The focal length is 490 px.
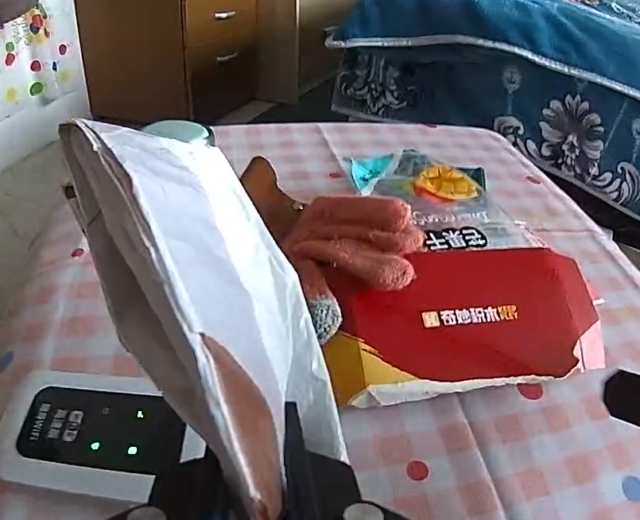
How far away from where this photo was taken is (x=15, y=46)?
1.124 m

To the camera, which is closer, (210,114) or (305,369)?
(305,369)

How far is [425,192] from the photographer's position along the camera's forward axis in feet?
0.976

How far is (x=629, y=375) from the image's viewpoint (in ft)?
0.497

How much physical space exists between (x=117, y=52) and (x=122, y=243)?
1.528 m

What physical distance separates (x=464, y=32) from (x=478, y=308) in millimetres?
408

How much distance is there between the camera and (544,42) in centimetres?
48.6

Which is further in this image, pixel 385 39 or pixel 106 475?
pixel 385 39

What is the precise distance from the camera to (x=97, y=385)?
18.5 centimetres

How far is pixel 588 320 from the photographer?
0.768ft

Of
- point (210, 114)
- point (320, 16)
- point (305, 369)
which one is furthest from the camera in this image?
point (320, 16)

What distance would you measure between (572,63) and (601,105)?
3.07 inches

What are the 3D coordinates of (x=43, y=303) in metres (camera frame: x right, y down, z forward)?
(-0.156, 0.022, 0.246)

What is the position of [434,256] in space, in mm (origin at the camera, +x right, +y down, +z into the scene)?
(58, -2, 242)

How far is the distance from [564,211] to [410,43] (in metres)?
0.279

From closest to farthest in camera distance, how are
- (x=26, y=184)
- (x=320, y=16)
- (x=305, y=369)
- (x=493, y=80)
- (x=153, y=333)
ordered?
(x=153, y=333) < (x=305, y=369) < (x=493, y=80) < (x=26, y=184) < (x=320, y=16)

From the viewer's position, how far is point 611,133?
1.759 feet

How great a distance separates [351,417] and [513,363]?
0.080m

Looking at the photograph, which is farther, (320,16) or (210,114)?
(320,16)

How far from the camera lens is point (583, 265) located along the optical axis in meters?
0.318

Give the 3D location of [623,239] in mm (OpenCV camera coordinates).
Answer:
(448, -40, 620)

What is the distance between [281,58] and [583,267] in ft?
4.793

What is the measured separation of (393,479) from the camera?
0.597ft
